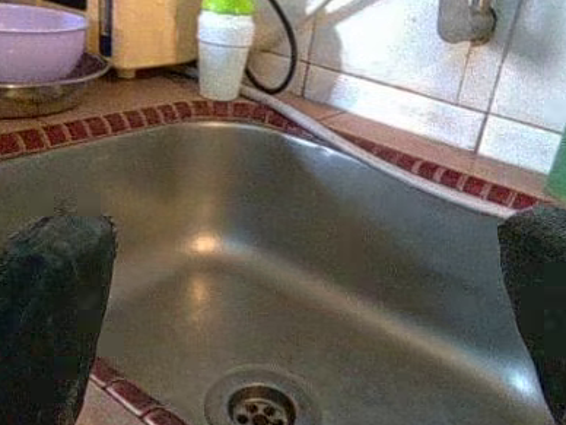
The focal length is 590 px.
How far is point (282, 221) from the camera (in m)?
0.55
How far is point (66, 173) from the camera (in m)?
0.45
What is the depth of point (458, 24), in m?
0.43
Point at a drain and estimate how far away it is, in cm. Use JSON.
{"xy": [258, 408], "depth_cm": 43.3}
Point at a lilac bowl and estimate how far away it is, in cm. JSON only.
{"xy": [6, 43], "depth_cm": 43.2}
